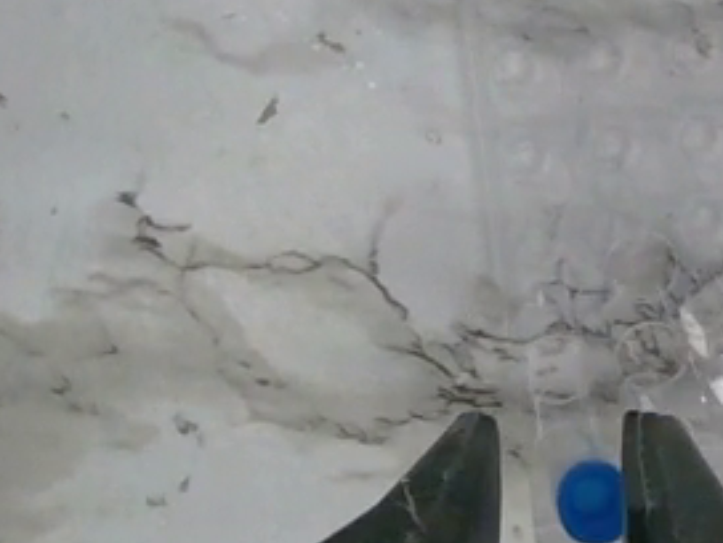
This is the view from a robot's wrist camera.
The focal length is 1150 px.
> Depth-wise, which is further back, the point at column 532, row 169 or the point at column 389, row 536?
[a] the point at column 389, row 536
[b] the point at column 532, row 169
b
> Tell me if the point at column 373, row 91 is nearer to the camera than 0.13 meters.
[a] No
[b] Yes
a
> How far is the point at column 150, row 275 located from the point at column 373, row 91?
[a] 0.02 meters
[b] 0.06 meters
[c] 0.04 meters
[d] 0.10 meters
b
> Judge whether the point at column 509, row 270 lies more than 0.45 meters away from the camera.
[a] No
[b] Yes
a
> What distance separates the point at column 150, row 275 from the camera?
[a] 0.60 meters
[b] 0.40 meters
[c] 0.27 meters
[d] 0.91 meters
c
> Report the depth value at the point at column 309, row 259.
[a] 0.26 meters
[b] 0.16 meters
[c] 0.06 meters
[d] 0.10 meters
a
> What's the range from the camera to the point at column 431, row 224?
[a] 0.26 meters
[b] 0.82 meters
[c] 0.46 meters
a
